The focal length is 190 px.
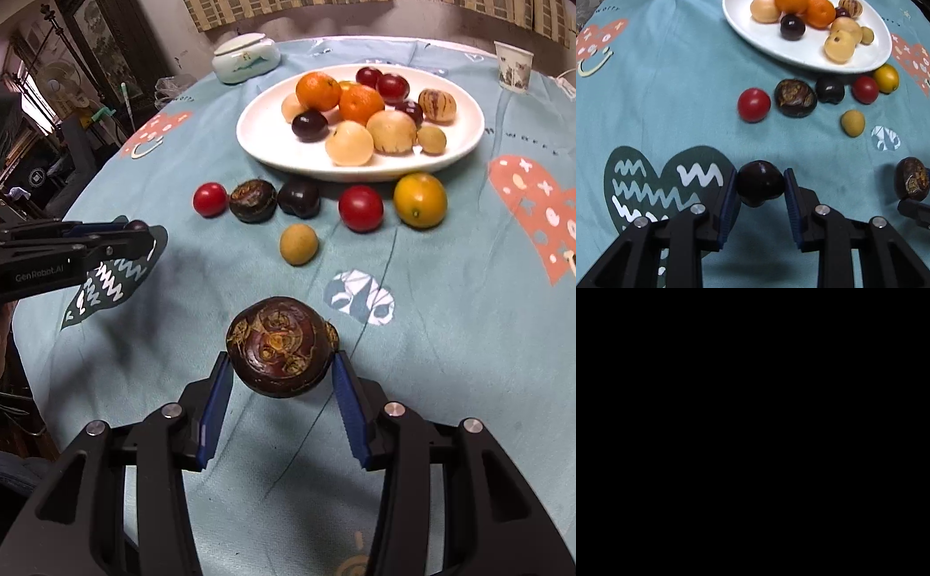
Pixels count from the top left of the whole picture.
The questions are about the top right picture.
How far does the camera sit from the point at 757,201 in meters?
0.119

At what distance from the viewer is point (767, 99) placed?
17.0 cm

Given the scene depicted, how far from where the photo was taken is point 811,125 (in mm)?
184

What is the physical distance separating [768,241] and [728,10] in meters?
0.259

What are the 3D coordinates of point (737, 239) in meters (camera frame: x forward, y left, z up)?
(0.147, 0.014, -0.081)

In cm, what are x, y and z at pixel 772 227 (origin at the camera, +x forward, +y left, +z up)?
(15.1, -1.6, -7.1)

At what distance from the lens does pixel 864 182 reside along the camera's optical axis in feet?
0.548

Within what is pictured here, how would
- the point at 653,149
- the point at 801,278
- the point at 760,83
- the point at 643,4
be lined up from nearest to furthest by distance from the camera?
1. the point at 801,278
2. the point at 653,149
3. the point at 760,83
4. the point at 643,4

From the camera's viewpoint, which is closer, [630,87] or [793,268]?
[793,268]

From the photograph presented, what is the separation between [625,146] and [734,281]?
16.4cm

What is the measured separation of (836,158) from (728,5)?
22.7 centimetres

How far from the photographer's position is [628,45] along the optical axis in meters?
0.206

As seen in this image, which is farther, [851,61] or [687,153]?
[851,61]

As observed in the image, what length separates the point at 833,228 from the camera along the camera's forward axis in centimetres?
6.6

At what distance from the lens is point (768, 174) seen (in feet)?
0.376

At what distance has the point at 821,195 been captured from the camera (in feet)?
0.531

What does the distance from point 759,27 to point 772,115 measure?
12.7 cm
